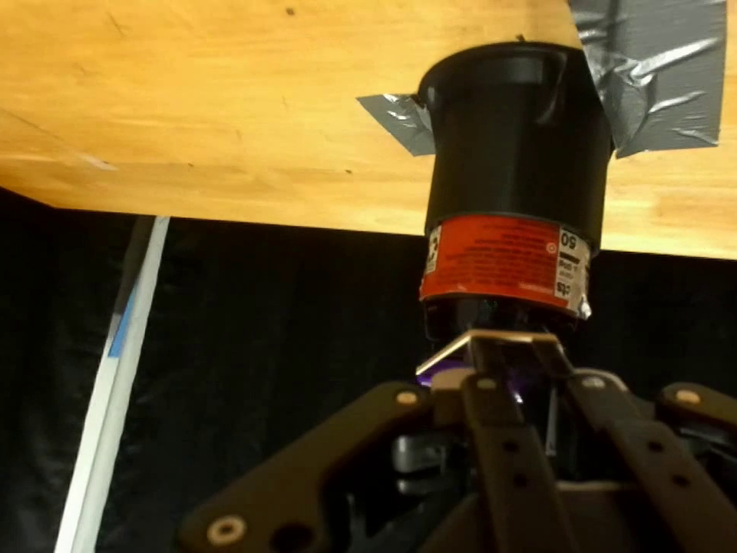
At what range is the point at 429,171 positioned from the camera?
0.375m

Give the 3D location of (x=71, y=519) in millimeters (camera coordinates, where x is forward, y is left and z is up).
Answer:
(811, 410, -337)

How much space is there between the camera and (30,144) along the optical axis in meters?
0.482

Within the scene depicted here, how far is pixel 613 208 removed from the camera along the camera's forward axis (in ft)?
1.231

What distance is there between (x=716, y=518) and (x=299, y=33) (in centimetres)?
23.4

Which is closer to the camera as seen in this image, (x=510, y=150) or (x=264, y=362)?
(x=510, y=150)

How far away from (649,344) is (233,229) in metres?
0.573

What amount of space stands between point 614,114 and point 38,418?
0.803 m

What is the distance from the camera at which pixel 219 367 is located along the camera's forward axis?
2.609ft

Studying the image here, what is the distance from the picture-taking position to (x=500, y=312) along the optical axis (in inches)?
8.92

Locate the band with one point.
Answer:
(507, 336)

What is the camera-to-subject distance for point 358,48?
250mm

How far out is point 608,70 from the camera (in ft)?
0.741

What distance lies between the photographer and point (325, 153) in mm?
375

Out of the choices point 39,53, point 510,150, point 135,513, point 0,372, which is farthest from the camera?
point 135,513

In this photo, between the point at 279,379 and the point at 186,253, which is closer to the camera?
the point at 279,379

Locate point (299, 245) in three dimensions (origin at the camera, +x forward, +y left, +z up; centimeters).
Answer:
(77.8, 9.3, 4.3)

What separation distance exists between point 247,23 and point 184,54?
0.053 meters
